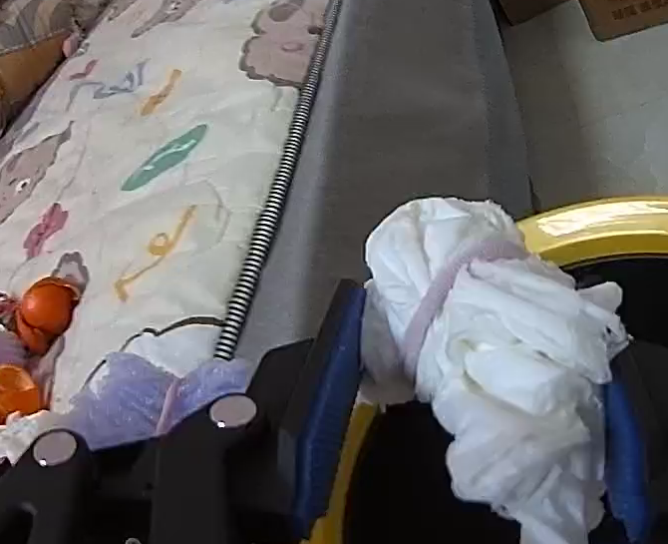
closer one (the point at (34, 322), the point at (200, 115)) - the point at (34, 322)
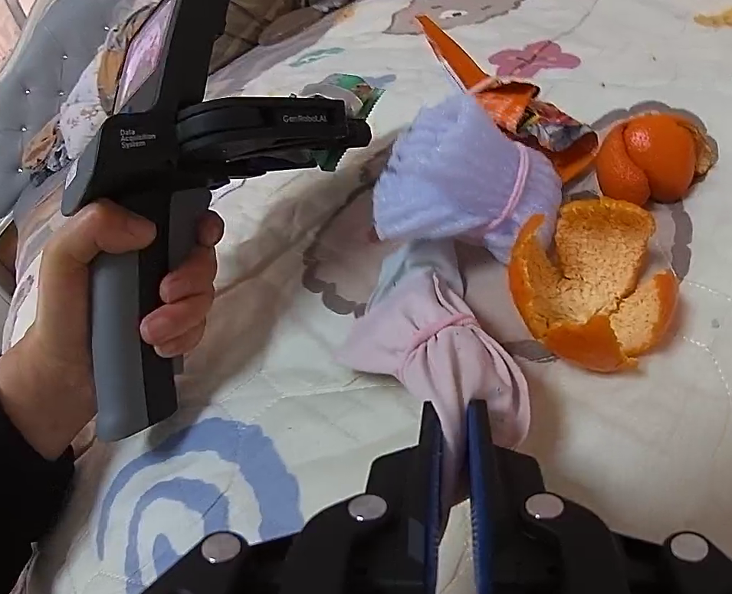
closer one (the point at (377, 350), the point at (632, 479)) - the point at (632, 479)
